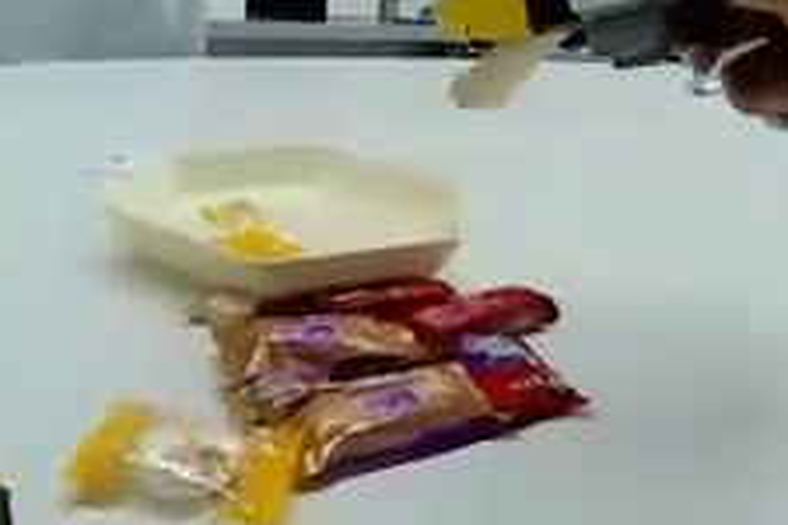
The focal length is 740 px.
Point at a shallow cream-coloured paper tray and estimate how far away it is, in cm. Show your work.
Pixel: (369, 218)
Edge pixels: (113, 222), (457, 222)
Size in the image = 457 - 113 = 344 px
True size ≈ 20.3 cm
Depth = focal length · true size / size in the image = 740 · 20.3 / 344 = 43.7 cm
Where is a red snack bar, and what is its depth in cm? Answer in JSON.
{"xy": [502, 306], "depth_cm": 35.2}
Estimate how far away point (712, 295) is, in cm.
41.8
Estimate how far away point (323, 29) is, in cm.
241.8
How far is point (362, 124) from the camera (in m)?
0.79
